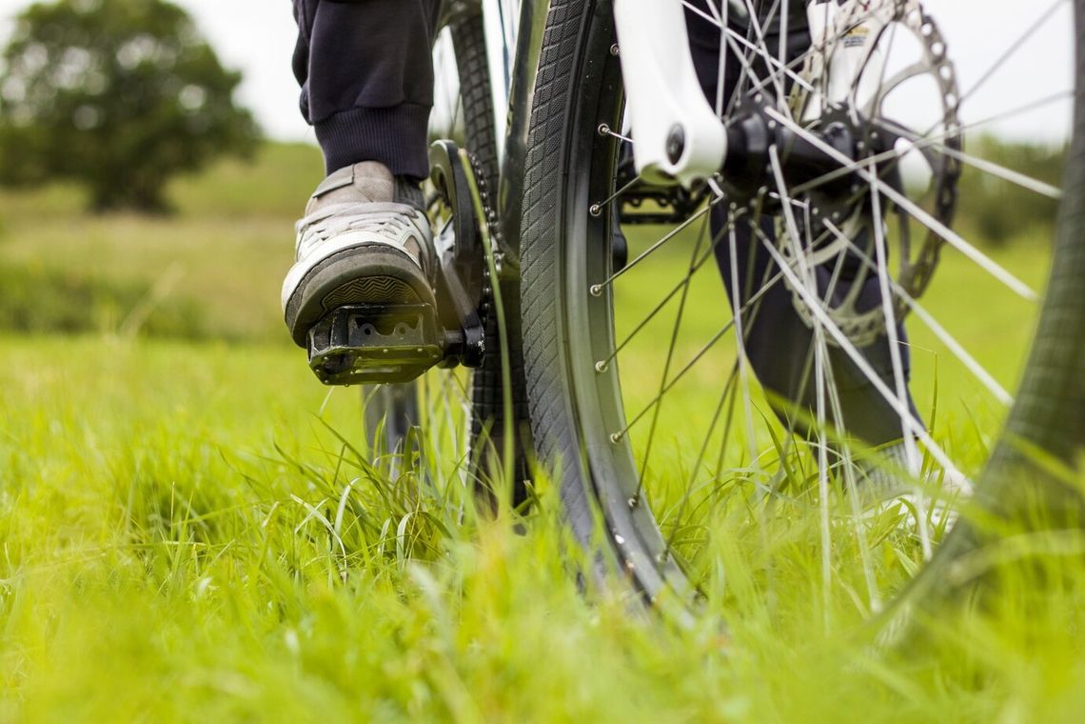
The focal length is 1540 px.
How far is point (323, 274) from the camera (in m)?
1.19
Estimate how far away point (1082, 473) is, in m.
0.83
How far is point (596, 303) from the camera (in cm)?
114.7
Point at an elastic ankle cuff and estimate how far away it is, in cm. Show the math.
Pixel: (378, 139)
Opposite edges: (317, 137), (425, 140)
Size in the image = sqrt((425 - 317)^2 + (140 - 137)^2) = 108 px
Real size ≈ 9.1 cm
Depth = focal length * real size / size in the image = 1540 * 9.1 / 108 = 129.8 cm
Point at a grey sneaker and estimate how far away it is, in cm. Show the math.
Pixel: (356, 250)
Opposite edges: (291, 334), (397, 202)
Size in the image = sqrt((397 - 291)^2 + (334 - 202)^2) = 169 px
Real size ≈ 13.4 cm
Depth = focal length * real size / size in the image = 1540 * 13.4 / 169 = 122.1 cm
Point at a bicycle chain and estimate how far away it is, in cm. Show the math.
Pixel: (491, 240)
Opposite edges: (472, 153), (485, 327)
Size in the image = sqrt((485 - 472)^2 + (327 - 153)^2) = 174 px
Real size ≈ 14.9 cm
Depth = focal length * real size / size in the image = 1540 * 14.9 / 174 = 131.9 cm
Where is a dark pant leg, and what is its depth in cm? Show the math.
Pixel: (778, 309)
Opposite edges: (687, 12), (869, 442)
Size in the image = sqrt((869 - 687)^2 + (442 - 12)^2) = 467 px
Real size ≈ 40.7 cm
Depth = focal length * real size / size in the image = 1540 * 40.7 / 467 = 134.2 cm
